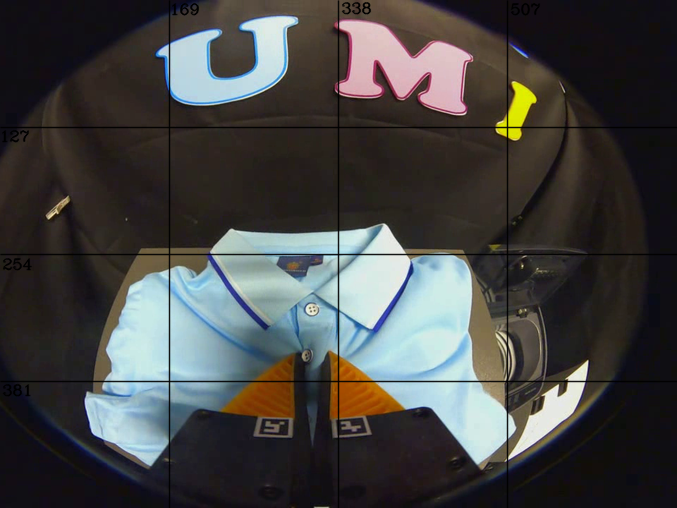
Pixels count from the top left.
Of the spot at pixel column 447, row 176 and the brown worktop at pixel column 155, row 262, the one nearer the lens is the brown worktop at pixel column 155, row 262.
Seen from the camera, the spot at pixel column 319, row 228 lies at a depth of 30 inches.
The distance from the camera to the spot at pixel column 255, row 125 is 16 inches.
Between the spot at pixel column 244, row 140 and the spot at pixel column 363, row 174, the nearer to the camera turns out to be the spot at pixel column 244, row 140.
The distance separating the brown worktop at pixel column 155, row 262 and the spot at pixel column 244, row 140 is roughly 16 inches.
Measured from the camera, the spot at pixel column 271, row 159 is 20 inches away.
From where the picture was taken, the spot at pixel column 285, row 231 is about 29 inches away.
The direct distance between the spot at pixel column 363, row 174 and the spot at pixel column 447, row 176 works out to 11 inches.
